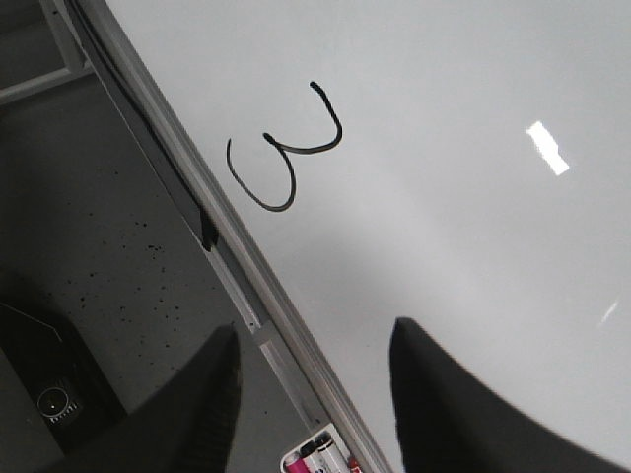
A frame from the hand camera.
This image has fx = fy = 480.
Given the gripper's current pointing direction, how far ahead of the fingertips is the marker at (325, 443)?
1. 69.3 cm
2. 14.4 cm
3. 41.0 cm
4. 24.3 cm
4.
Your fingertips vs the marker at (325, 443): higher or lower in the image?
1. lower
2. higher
2.
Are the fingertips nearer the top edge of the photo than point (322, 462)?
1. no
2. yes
2.
